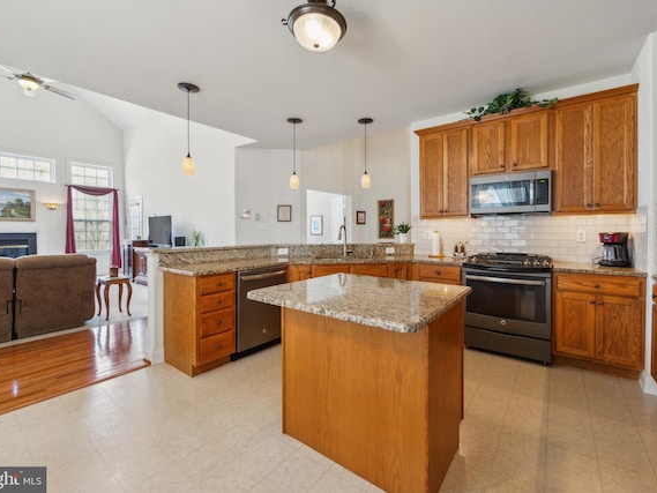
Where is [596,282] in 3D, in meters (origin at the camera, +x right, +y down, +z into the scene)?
(2.22, 0.30, 2.53)

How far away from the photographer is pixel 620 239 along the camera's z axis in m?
2.67

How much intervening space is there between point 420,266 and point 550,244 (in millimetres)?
1338

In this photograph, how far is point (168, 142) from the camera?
7.72 m

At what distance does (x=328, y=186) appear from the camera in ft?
22.8

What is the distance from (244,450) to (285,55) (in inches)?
109

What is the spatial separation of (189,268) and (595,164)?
12.5 ft

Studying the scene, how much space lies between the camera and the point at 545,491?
1461 mm

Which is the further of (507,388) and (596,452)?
(507,388)

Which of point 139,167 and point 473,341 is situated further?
point 139,167

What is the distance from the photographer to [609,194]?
269 centimetres

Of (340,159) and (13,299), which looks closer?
(13,299)

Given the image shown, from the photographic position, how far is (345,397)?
1598mm

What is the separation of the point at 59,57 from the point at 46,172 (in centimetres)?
711

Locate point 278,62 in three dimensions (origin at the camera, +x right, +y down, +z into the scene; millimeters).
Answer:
(-405, -1513, 2589)

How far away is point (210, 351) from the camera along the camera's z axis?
281cm

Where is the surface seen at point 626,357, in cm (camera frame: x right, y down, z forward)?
(238, 88, 243)

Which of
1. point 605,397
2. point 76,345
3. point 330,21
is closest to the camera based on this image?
point 330,21

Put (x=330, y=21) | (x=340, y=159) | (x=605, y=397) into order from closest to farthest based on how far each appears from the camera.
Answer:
1. (x=330, y=21)
2. (x=605, y=397)
3. (x=340, y=159)

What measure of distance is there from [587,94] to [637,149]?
2.21ft

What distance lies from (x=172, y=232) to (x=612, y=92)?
25.8ft

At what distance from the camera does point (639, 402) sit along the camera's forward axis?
2186 mm

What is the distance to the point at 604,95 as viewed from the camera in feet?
8.77
